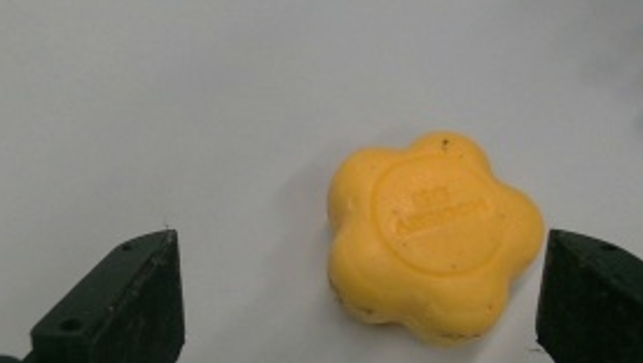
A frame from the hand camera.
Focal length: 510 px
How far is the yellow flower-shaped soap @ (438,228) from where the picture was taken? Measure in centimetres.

~13.7 centimetres

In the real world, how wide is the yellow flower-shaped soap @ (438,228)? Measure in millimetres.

~57 millimetres

